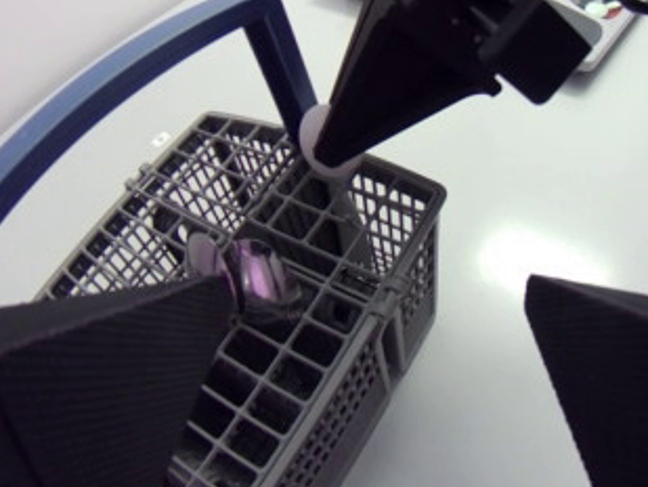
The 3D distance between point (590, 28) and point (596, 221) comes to 0.24 m.
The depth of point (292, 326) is 0.18 m.
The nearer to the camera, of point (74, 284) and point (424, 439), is point (74, 284).
